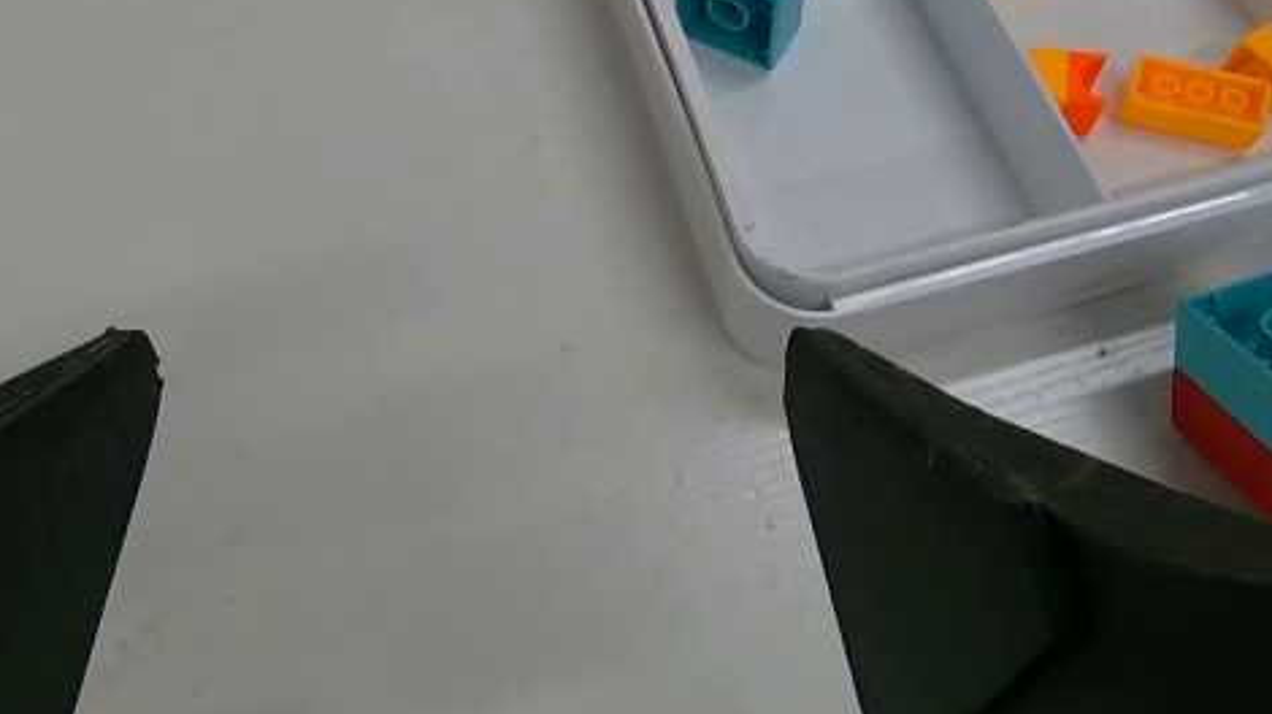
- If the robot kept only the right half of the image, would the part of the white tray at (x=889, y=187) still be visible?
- yes
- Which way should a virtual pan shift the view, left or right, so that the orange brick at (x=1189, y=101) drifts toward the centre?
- right
